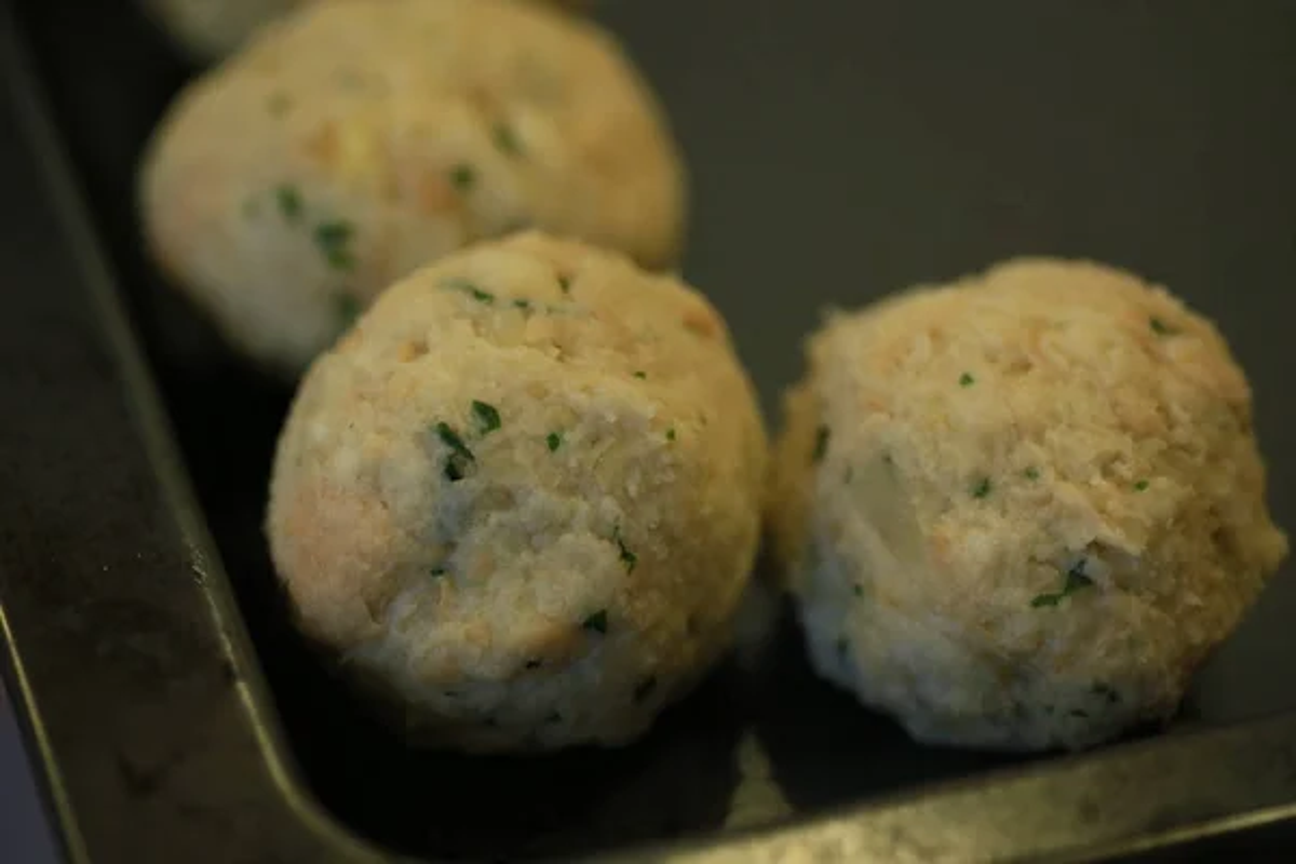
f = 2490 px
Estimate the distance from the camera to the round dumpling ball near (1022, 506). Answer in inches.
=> 11.5
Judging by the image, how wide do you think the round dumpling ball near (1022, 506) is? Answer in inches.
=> 2.3
